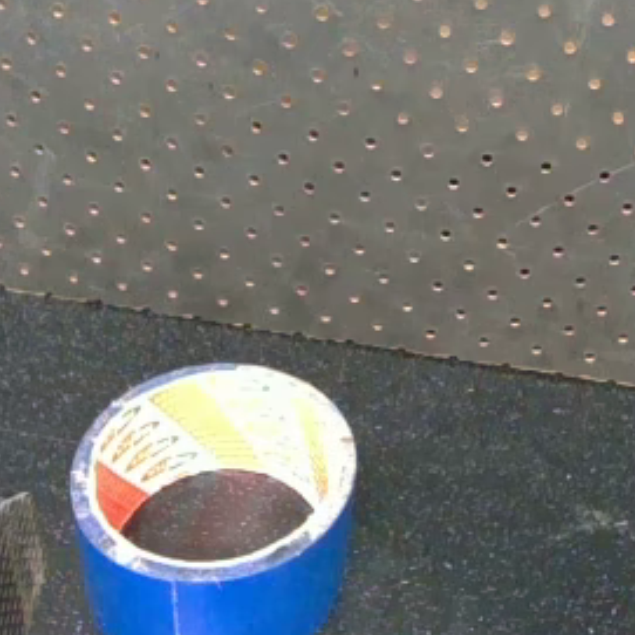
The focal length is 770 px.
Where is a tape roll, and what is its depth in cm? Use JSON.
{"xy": [219, 453], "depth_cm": 29.7}
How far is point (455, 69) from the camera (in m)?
0.321
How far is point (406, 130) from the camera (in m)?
0.334
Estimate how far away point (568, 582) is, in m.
0.274
